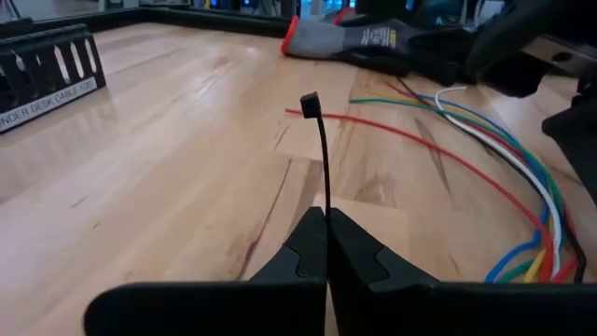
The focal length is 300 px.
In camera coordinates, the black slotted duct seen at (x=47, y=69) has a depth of 199mm.
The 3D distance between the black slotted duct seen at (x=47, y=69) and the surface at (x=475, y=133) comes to 306mm.
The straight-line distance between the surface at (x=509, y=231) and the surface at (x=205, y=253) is 141mm.
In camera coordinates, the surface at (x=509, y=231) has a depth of 145mm.
